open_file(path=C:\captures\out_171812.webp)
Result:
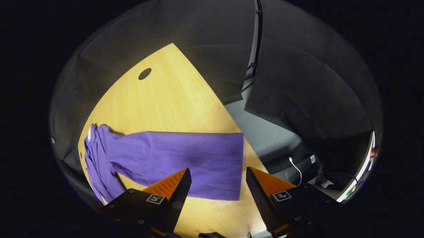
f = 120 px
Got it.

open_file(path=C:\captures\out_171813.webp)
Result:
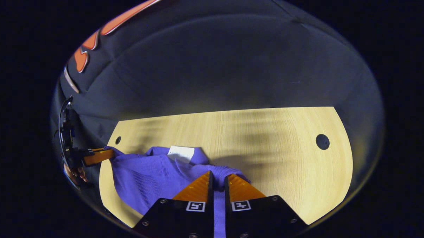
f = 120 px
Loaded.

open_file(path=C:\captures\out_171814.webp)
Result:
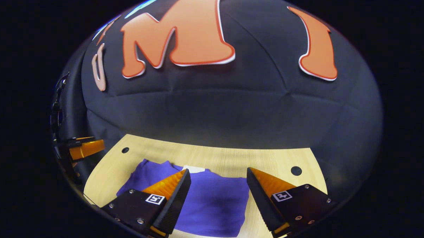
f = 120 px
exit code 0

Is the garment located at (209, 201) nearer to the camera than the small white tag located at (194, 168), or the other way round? Pretty sure it's the garment.
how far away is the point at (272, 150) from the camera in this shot Roughly 44.7 centimeters from the viewpoint.
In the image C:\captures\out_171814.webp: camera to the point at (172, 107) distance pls Roughly 36.9 centimeters from the viewpoint.
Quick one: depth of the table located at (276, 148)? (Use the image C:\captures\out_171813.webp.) Around 24.7 centimeters.
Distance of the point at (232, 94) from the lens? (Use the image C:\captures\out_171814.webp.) Roughly 30.1 centimeters from the viewpoint.
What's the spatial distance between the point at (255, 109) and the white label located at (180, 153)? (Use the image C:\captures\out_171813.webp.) They're about 27.6 centimeters apart.
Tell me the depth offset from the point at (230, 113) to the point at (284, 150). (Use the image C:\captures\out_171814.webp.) The point at (284, 150) is farther by 8.0 centimeters.
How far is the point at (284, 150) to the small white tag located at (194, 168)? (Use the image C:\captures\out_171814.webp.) Estimated: 40.6 centimeters.
